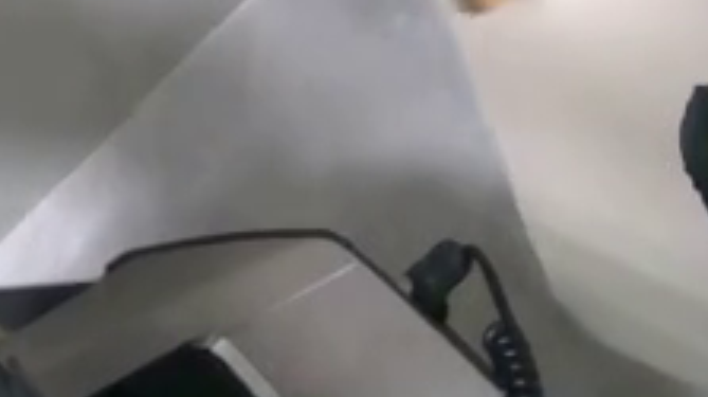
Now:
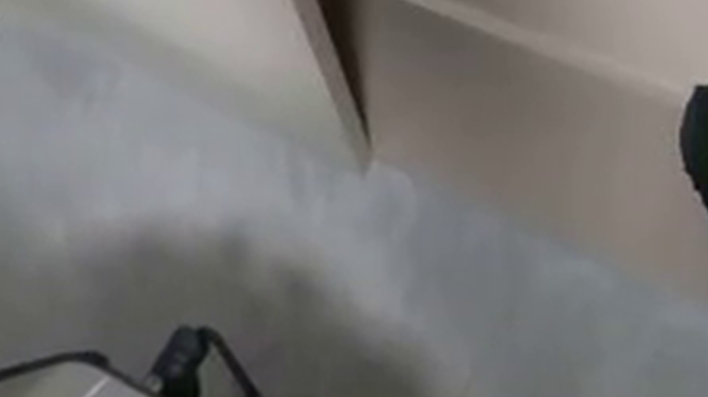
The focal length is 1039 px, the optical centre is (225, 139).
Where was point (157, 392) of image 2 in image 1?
[406, 292]
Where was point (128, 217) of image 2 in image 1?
[404, 151]
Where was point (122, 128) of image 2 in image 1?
[419, 61]
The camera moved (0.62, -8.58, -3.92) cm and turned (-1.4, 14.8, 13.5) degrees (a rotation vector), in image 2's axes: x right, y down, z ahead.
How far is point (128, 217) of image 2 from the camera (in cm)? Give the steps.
In image 1: (404, 151)
Lens distortion: small
Without the rotation = (404, 151) rotated by (1.4, -14.8, -13.5) degrees = (131, 115)
Shift in y = 115 - 217 = -102 px
Pixels from centre = 115 - 139 = -24 px
Depth = (focal length * move down - pixels from centre * move ahead) / shift = (1039 * (-8.58) - (-24) * (-3.92)) / (-102) = (-8914.62 - 94.08) / (-102) = -9008.7 / (-102) = 88.3 cm
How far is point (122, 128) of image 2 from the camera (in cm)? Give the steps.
In image 1: (419, 61)
Lens distortion: small
Without the rotation = (419, 61) rotated by (1.4, -14.8, -13.5) degrees = (125, 25)
Shift in y = 25 - 128 = -103 px
Pixels from centre = 25 - 139 = -114 px
Depth = (focal length * move down - pixels from centre * move ahead) / shift = (1039 * (-8.58) - (-114) * (-3.92)) / (-103) = (-8914.62 - 446.88) / (-103) = -9361.5 / (-103) = 90.9 cm
